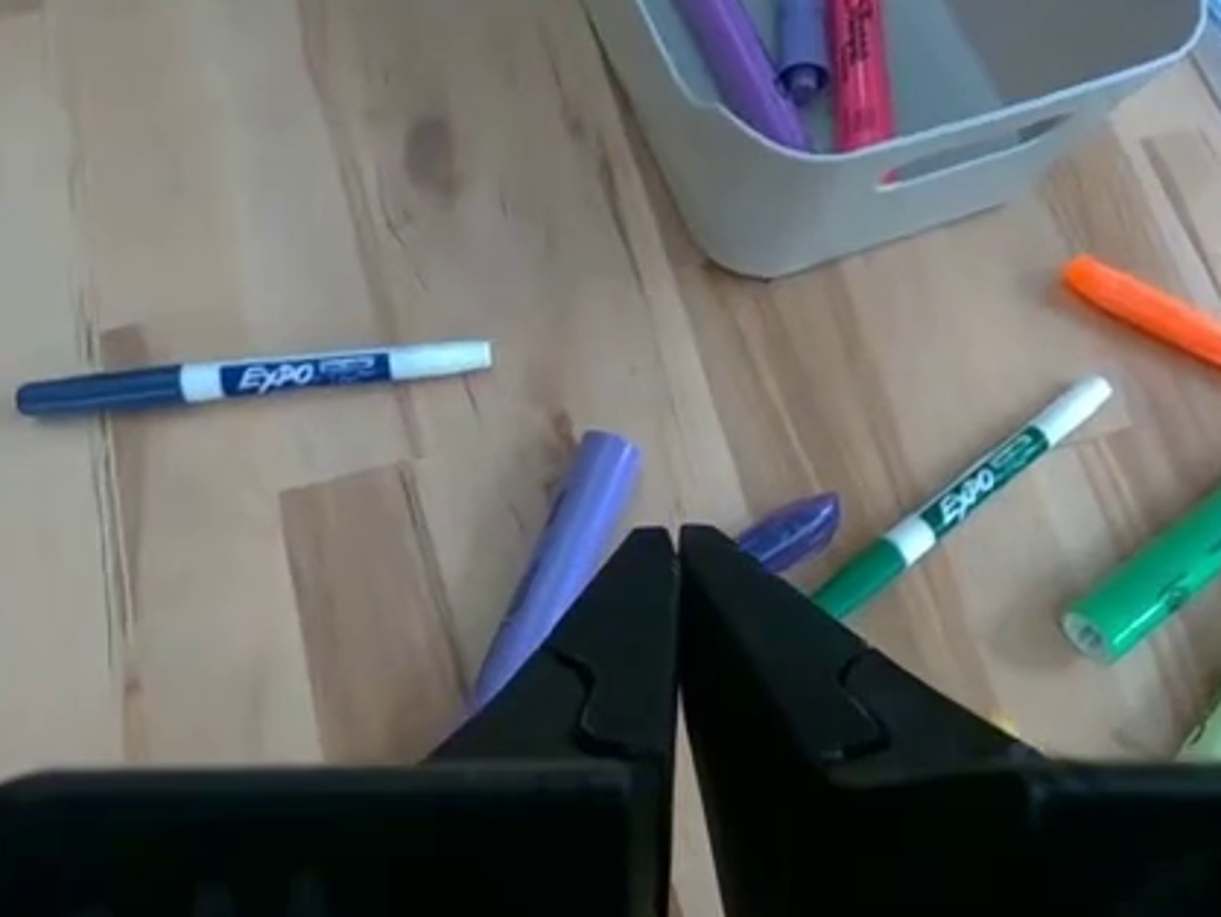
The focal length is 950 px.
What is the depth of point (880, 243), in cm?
31.5
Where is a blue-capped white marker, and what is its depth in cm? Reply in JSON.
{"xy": [252, 378], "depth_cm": 28.1}
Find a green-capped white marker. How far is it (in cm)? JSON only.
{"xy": [971, 495], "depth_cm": 27.8}
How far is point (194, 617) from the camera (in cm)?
26.5
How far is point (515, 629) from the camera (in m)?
0.26
